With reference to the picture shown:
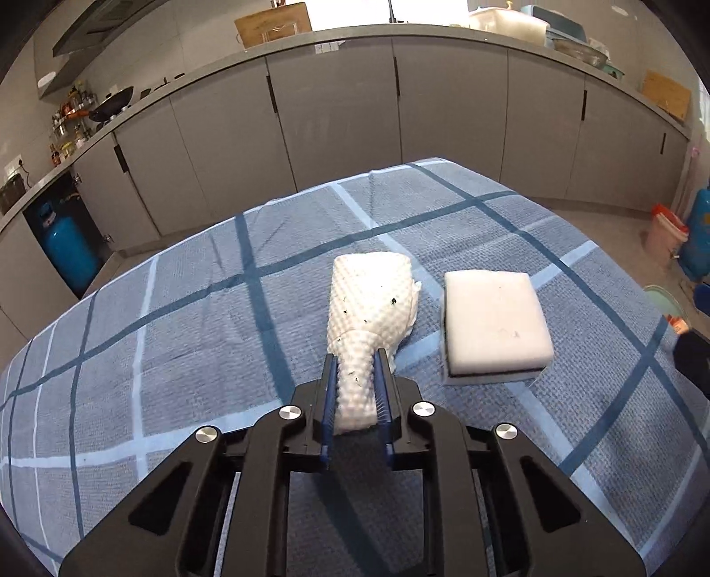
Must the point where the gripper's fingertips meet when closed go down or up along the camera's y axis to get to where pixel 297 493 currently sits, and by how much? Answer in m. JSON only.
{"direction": "down", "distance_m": 0.057}

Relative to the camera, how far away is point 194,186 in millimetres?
1006

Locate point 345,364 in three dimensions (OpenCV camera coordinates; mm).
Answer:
(-3, 31, 115)

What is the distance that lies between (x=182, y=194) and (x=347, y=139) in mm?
783

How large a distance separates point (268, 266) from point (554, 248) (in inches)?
9.16

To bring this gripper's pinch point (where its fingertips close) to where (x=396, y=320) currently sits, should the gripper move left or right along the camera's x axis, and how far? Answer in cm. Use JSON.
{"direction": "right", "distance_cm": 2.2}

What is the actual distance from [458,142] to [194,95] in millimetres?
1029

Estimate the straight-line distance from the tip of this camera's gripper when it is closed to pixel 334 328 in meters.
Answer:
0.019

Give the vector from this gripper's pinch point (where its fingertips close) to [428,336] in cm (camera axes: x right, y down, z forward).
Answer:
(4.3, -1.0, 1.8)

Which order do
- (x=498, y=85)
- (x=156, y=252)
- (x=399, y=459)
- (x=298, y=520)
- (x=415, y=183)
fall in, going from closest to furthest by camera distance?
(x=399, y=459)
(x=298, y=520)
(x=415, y=183)
(x=498, y=85)
(x=156, y=252)

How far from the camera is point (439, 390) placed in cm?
12.5

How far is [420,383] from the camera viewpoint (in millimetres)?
130

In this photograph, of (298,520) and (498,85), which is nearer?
(298,520)

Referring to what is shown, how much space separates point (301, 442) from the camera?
6.9 cm

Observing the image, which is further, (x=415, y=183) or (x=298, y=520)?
(x=415, y=183)

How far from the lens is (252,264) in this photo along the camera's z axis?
204 mm

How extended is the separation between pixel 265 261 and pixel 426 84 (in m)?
0.916

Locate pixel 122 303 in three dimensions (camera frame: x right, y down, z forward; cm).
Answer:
(-22.5, 1.2, 19.9)

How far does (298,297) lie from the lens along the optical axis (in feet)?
0.581

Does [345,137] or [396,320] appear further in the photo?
[345,137]

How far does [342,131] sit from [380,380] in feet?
3.225

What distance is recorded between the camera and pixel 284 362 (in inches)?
5.72

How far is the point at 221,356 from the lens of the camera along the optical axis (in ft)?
0.491

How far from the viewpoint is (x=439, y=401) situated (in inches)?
4.79

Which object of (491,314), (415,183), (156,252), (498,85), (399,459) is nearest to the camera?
(399,459)

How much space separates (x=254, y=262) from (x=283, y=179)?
0.933 m

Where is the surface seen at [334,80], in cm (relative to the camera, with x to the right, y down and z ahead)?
(-5.9, -71.1, 72.3)
